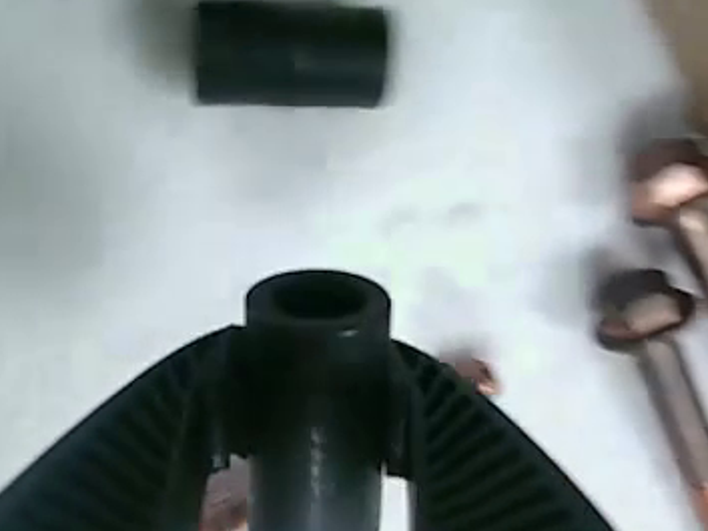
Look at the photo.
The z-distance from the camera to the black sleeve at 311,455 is 120 millimetres.
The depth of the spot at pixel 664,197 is 169 millimetres.
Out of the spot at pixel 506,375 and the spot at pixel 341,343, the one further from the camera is the spot at pixel 506,375.
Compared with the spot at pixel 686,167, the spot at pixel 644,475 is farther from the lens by 31 millimetres.
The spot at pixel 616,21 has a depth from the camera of 176 millimetres.
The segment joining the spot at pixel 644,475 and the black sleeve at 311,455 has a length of 105 millimetres.
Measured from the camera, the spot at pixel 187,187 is 169 millimetres away.
